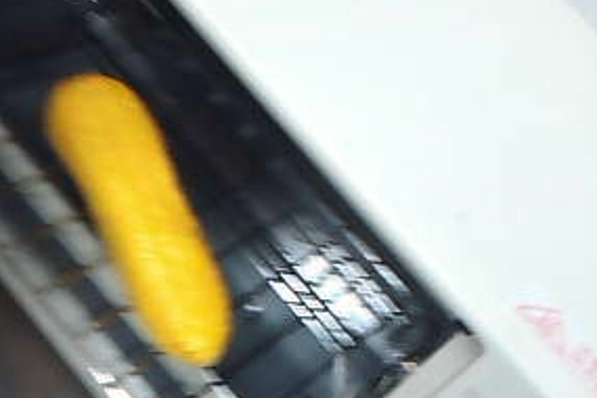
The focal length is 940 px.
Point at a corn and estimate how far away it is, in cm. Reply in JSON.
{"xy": [141, 244], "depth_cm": 36.9}
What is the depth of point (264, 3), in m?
0.34
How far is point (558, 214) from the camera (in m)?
0.35
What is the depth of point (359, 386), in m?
0.51
